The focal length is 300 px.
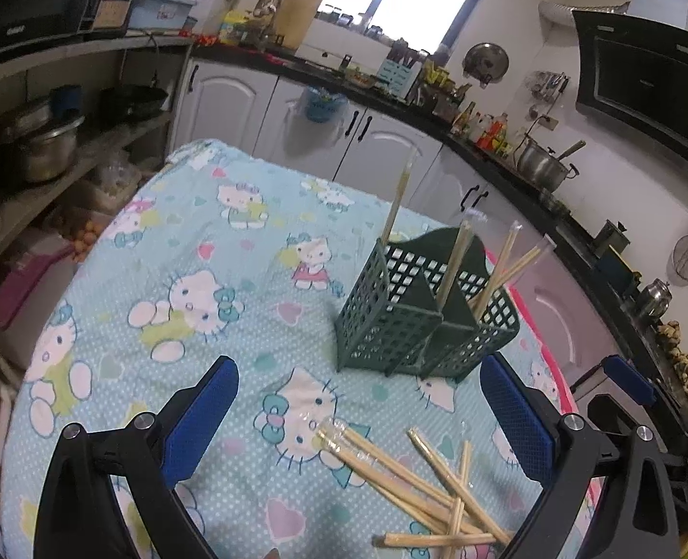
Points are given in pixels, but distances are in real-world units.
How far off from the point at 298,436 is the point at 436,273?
0.220 metres

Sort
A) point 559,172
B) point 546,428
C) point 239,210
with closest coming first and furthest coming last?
point 546,428, point 239,210, point 559,172

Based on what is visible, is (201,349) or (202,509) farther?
(201,349)

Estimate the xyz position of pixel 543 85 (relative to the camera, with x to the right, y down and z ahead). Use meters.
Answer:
(1.232, -1.221, 1.246)

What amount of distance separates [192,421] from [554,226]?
88.8 cm

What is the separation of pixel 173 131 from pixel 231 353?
131.5 cm

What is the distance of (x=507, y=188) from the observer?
847mm

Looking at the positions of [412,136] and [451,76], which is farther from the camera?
[451,76]

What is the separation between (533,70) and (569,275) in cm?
173.4

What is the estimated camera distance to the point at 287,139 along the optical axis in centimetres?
122.7

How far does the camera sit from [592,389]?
1.485 feet

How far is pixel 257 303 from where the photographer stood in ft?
1.054

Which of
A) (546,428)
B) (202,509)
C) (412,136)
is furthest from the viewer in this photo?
(412,136)

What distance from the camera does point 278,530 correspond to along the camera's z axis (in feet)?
0.528

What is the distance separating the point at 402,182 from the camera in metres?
0.253

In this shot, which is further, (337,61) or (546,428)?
(337,61)

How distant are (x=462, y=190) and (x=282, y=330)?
3.438ft

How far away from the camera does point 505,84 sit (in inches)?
57.42

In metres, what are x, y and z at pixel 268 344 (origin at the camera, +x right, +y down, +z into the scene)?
(-0.076, 0.065, 0.290)

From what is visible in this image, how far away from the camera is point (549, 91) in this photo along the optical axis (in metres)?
1.210

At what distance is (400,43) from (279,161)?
1.092m

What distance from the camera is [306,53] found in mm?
1370

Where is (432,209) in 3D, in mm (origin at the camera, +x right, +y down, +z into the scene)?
(401, -316, 1284)
